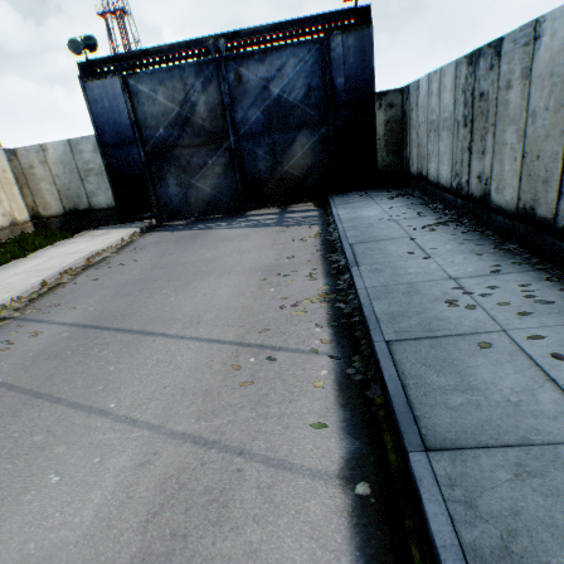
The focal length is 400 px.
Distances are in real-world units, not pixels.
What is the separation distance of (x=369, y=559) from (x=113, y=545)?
1871 millimetres

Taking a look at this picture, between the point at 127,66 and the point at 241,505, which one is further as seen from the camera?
the point at 127,66

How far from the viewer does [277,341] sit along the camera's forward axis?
18.5ft

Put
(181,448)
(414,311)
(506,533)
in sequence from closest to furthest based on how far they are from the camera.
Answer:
(506,533)
(181,448)
(414,311)

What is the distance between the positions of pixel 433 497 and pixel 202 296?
6031mm

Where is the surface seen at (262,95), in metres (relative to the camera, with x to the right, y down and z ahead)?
(-0.76, -7.00, 16.30)

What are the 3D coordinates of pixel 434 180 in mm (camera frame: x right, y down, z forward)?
(4500, -2902, 12423)

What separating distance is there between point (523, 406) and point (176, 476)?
308 centimetres

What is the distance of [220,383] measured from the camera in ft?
15.7

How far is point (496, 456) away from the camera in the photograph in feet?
9.56

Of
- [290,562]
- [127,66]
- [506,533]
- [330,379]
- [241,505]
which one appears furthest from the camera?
[127,66]

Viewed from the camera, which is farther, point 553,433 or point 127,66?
point 127,66

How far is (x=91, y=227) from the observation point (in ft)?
59.9

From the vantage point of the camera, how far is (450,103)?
10.7 m

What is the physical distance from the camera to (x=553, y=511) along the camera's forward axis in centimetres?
243

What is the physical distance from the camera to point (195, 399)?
4.50m

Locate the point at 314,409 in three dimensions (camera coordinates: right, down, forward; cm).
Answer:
(33, 133, 405)

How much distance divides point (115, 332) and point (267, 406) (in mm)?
3728

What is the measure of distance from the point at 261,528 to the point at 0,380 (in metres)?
4.86

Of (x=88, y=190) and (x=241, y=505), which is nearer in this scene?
(x=241, y=505)

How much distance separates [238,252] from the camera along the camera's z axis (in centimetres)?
1096

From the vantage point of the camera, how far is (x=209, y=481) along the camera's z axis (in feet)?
10.8

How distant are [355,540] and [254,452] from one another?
1235 millimetres
